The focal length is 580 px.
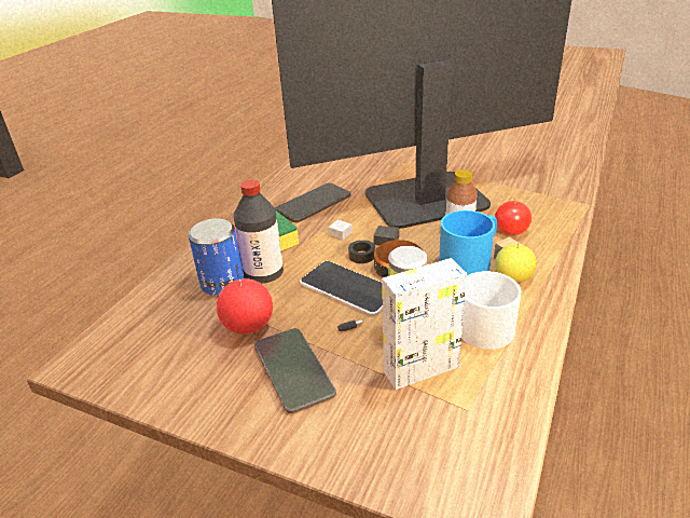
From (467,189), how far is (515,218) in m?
0.102

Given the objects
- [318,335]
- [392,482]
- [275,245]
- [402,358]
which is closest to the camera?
[392,482]

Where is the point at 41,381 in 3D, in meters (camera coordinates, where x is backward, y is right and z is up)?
(-0.826, -0.429, -0.173)

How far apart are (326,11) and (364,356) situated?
546 millimetres

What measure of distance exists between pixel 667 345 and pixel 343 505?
1.525 metres

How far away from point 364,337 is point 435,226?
0.335 m

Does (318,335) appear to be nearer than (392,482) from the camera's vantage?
No

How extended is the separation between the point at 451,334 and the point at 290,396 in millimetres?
226

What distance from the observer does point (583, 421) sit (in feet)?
5.212

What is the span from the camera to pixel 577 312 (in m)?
1.957

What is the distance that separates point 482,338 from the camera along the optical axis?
2.705 feet

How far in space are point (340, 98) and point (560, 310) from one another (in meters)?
0.507

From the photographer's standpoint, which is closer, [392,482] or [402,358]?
[392,482]

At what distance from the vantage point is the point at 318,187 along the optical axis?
4.103 feet

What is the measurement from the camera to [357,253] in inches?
40.02

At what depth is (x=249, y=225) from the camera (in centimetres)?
92.3

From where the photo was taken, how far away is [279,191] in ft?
4.136

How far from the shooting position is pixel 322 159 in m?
1.071

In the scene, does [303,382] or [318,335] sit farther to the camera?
[318,335]

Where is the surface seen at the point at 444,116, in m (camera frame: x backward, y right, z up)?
(-1.070, 0.183, 0.262)

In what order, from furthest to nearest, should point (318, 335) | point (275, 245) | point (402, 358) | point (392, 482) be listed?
1. point (275, 245)
2. point (318, 335)
3. point (402, 358)
4. point (392, 482)

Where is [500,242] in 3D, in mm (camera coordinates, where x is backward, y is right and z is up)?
(-999, 266, 29)

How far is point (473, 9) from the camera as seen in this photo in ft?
3.299
